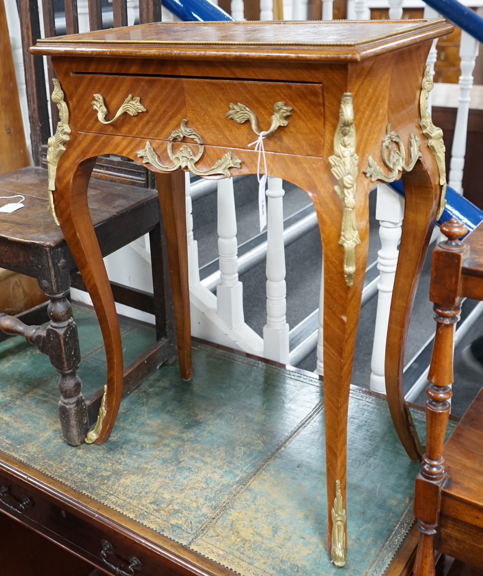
Between the gilt metal mount near (346, 182) and the white turned spindle near (388, 273), what's the distance?
A. 2.31 meters
B. 1.22 meters
C. 0.34 meters
D. 0.64 meters

D. 0.64 meters

Between the gilt metal mounted side table near (304, 148) and the drawer front near (203, 110), how far is it?
A. 0.19 meters
B. 0.29 meters

A. 0.19 meters

What margin of depth does the white turned spindle near (388, 273) have over the gilt metal mounted side table near (304, 148)?
A. 0.57 meters
B. 0.33 meters
C. 0.98 meters

A. 0.57 meters

How far is the gilt metal mount near (346, 182) from where the picture was taken?
A. 0.94 meters
B. 1.33 meters
C. 2.70 meters
D. 1.90 meters

B. 1.33 meters

